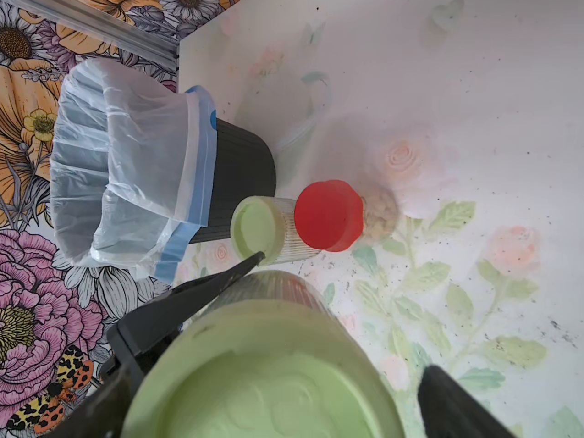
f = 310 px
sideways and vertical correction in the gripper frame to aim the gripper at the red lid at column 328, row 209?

right 5.0 cm, down 5.4 cm

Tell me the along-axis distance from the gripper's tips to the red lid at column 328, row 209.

21.1 cm

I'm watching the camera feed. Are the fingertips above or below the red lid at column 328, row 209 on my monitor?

below

